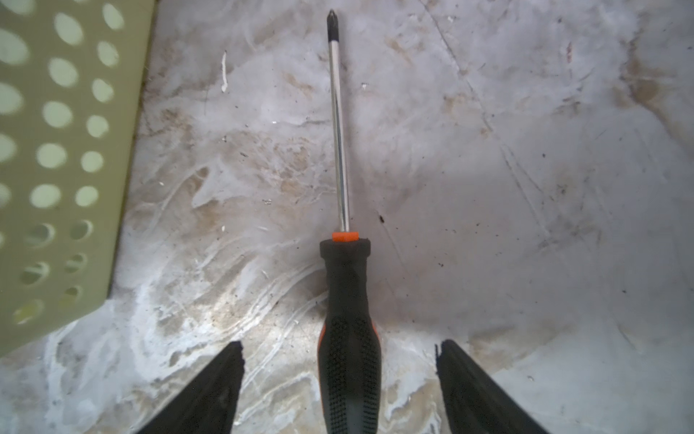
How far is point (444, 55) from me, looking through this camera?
About 12.5 centimetres from the camera.
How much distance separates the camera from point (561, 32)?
Point (561, 32) sits about 12.3 centimetres away.
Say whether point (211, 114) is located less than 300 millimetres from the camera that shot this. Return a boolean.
true
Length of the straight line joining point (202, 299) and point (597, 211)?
I'd say 21.7 centimetres.
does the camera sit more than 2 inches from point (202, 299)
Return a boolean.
true
